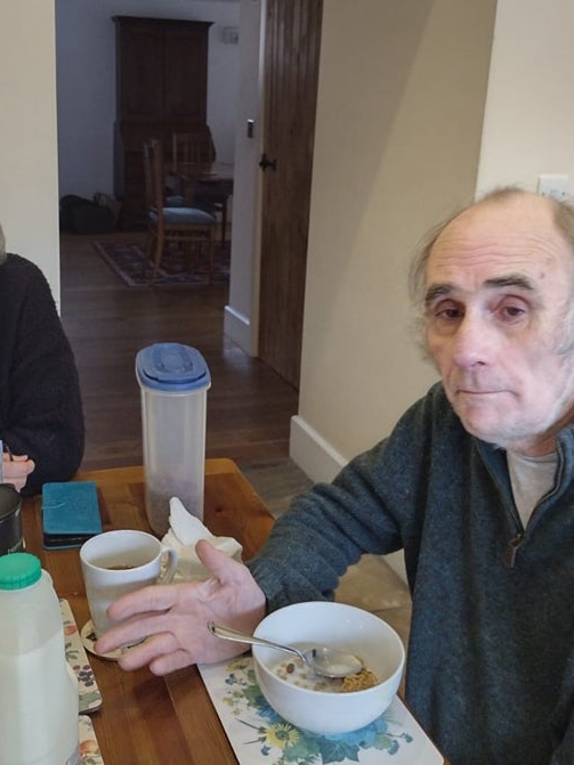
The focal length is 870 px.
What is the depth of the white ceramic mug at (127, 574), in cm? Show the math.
Opposite edges: (92, 625), (176, 553)
Real span ≈ 13.0 cm
Span in pixels = √((176 − 92)² + (625 − 553)²) = 111 px
Depth = focal length × real span ÷ span in pixels = 870 × 13.0 ÷ 111 = 101.9 cm
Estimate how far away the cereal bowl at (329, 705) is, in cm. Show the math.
Opposite edges: (253, 668), (404, 668)
Real span ≈ 16.2 cm
Span in pixels = 404 − 253 = 151 px
Depth = focal length × real span ÷ span in pixels = 870 × 16.2 ÷ 151 = 93.3 cm
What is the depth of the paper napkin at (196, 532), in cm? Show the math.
Opposite edges: (176, 497), (176, 581)
Real span ≈ 11.0 cm
Span in pixels = 581 − 497 = 84 px
Depth = focal length × real span ÷ span in pixels = 870 × 11.0 ÷ 84 = 113.9 cm
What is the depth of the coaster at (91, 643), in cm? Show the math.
Opposite edges: (80, 628), (121, 656)
Real span ≈ 5.5 cm
Span in pixels = √((121 − 80)² + (656 − 628)²) = 50 px
Depth = focal length × real span ÷ span in pixels = 870 × 5.5 ÷ 50 = 95.7 cm
